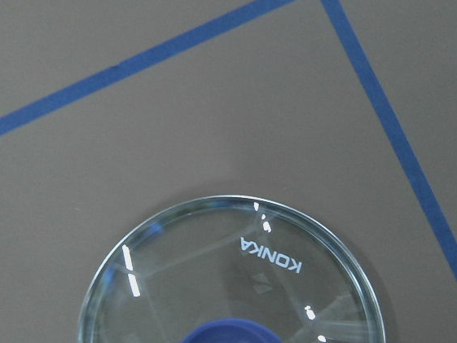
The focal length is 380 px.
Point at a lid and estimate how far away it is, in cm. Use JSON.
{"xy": [234, 288], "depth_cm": 22.5}
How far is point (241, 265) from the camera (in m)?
0.226
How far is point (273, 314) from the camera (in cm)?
22.4
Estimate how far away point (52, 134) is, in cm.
23.0
